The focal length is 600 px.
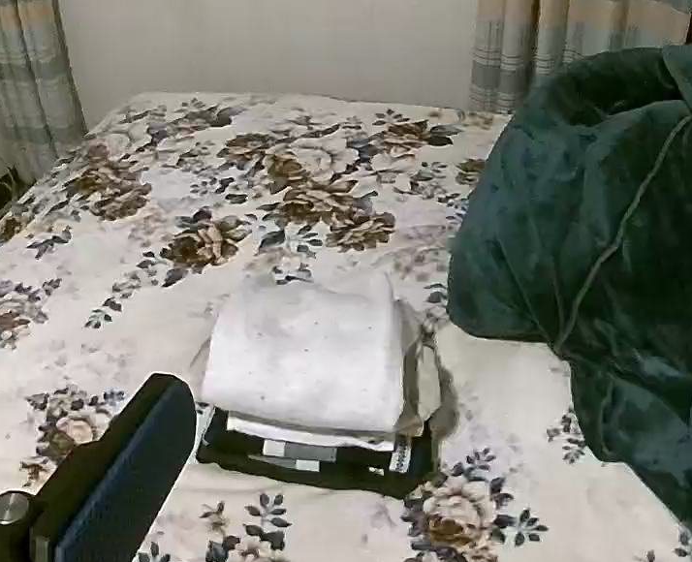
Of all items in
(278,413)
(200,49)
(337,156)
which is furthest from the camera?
(200,49)

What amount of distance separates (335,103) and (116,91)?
1.029 metres

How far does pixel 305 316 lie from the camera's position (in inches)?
30.07

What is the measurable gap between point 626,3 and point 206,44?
1350 millimetres

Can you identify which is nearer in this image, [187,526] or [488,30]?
[187,526]

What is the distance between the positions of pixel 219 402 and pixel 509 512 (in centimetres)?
40.3

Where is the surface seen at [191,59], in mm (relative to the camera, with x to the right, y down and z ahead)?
(-560, -748, 1922)

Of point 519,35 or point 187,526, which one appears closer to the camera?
point 187,526

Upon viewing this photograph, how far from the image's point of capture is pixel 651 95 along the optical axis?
3.181 ft

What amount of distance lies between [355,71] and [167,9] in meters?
0.713

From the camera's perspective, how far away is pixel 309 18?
1.711m

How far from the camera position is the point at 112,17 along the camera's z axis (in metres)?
1.907

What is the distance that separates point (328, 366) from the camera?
0.706 m

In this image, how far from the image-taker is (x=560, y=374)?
35.09 inches

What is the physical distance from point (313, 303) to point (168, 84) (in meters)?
1.564

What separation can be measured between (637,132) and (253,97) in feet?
3.752

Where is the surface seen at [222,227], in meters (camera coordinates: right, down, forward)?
(-0.262, -0.108, 1.234)

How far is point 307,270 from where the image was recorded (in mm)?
1111

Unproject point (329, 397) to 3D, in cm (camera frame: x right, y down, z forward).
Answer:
(-2.2, 13.9, 69.7)

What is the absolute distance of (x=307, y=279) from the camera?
109.6cm

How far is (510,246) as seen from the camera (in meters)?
0.908

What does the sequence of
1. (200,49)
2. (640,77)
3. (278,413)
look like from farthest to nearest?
(200,49) → (640,77) → (278,413)

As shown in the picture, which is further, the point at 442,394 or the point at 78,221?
the point at 78,221
